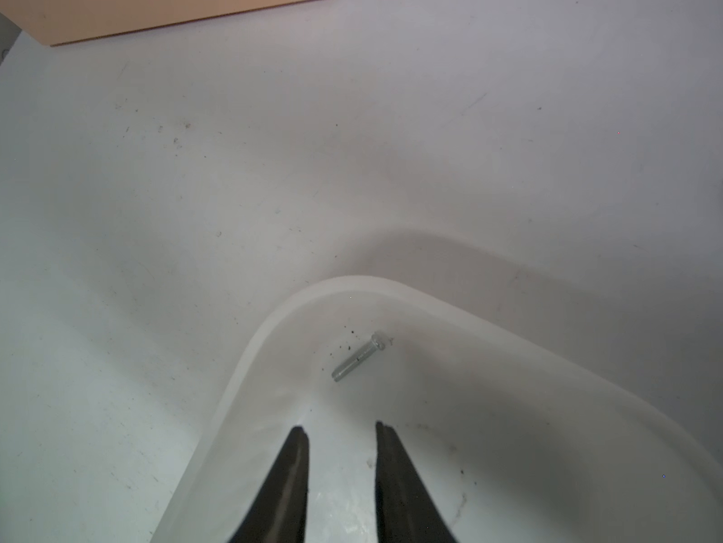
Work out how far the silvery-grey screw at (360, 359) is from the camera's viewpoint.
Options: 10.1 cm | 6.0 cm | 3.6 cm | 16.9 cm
16.9 cm
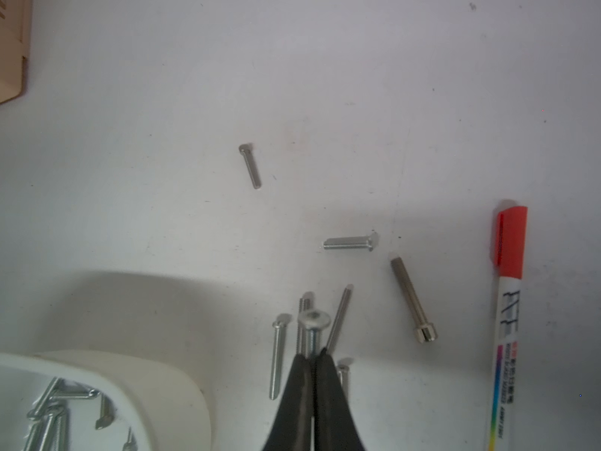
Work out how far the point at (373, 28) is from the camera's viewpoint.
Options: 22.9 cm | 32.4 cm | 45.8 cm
22.9 cm
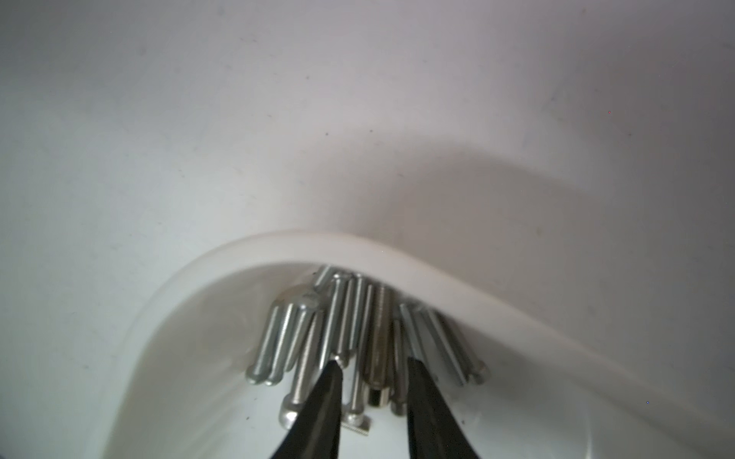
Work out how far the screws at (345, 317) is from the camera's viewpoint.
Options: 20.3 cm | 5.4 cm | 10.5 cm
10.5 cm
